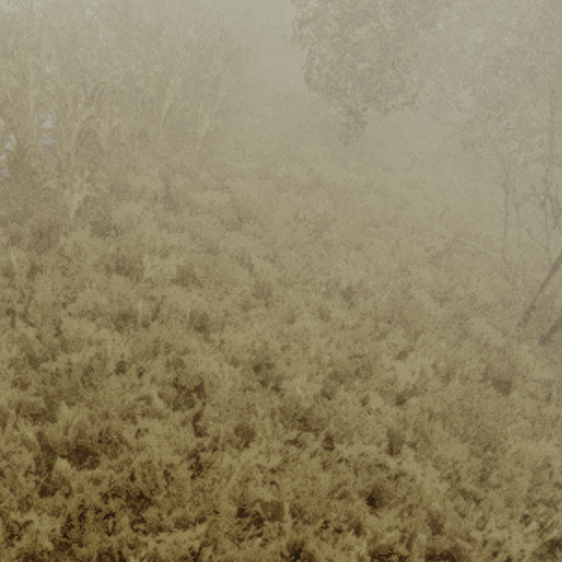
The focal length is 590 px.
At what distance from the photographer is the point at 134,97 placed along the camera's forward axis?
11875mm

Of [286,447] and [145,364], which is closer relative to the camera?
[286,447]

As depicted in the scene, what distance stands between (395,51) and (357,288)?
23.9ft

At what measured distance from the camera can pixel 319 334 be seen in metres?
7.13

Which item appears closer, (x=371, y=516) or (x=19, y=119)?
(x=371, y=516)

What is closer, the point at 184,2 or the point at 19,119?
the point at 19,119

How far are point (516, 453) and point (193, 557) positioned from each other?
4.03 metres

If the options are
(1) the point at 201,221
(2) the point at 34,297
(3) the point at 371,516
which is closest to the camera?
(3) the point at 371,516

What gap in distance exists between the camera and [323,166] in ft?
39.4

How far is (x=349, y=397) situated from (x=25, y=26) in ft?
34.8

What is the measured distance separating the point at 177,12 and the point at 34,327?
41.2 ft

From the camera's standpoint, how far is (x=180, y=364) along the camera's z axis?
7005mm

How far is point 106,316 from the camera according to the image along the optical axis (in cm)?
729

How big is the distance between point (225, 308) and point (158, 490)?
3128mm

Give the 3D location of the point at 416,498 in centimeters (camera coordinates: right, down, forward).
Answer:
(134, 216, 565)

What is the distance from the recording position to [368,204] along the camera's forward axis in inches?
442

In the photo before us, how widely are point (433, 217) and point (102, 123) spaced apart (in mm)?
6448

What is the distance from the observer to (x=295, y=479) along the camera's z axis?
5.28 meters

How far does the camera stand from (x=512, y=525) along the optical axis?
18.5ft

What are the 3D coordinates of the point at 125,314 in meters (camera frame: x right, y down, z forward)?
(-1.99, 0.46, 7.59)

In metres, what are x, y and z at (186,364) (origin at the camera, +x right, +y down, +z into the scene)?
(-1.08, 0.98, 6.72)

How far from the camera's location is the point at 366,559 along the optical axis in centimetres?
504

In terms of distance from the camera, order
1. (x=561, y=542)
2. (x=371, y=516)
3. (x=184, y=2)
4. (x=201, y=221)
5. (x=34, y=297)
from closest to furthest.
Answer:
(x=371, y=516), (x=561, y=542), (x=34, y=297), (x=201, y=221), (x=184, y=2)
